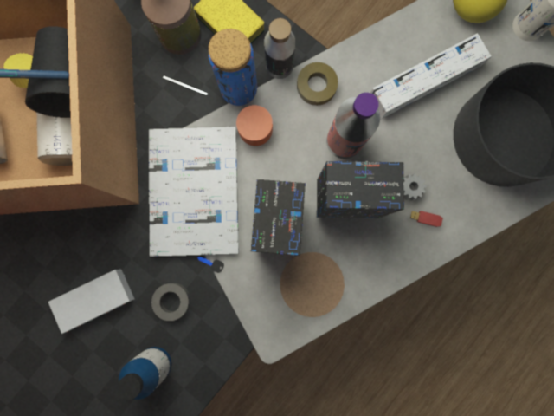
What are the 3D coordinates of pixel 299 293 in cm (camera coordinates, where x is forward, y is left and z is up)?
(72.2, -3.5, -13.4)

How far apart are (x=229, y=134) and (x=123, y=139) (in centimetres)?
16.2

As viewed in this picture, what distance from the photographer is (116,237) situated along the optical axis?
73.6 centimetres

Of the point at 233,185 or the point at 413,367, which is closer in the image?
the point at 233,185

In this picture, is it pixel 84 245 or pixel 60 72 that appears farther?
pixel 84 245

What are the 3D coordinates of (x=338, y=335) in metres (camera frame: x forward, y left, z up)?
(1.340, -0.180, -0.371)

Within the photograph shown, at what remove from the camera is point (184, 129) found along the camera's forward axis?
0.738 m

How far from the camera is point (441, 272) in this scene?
1.357m

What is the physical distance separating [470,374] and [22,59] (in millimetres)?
1335

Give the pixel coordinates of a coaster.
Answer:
[312,284]

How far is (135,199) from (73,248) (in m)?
0.129

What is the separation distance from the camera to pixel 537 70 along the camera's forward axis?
0.681 meters

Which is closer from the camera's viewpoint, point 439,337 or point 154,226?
point 154,226

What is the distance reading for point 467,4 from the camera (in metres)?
0.716

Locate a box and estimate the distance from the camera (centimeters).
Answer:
(430, 74), 72.2 centimeters

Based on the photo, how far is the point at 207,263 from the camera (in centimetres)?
72.8

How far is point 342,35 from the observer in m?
1.428

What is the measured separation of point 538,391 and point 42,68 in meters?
1.464

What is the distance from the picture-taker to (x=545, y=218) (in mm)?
1372
